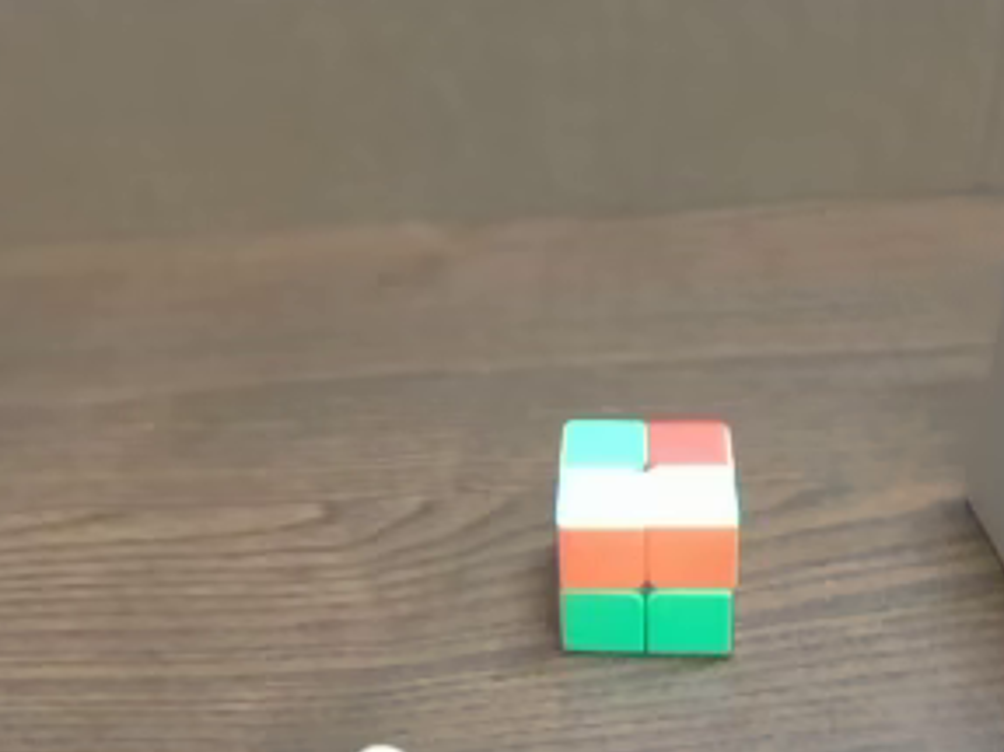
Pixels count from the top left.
Compute the real length of the colour cube. No need to be exact.
=> ~66 millimetres
Can you tell whether the colour cube is broader than 81 millimetres? True or false?
=> False
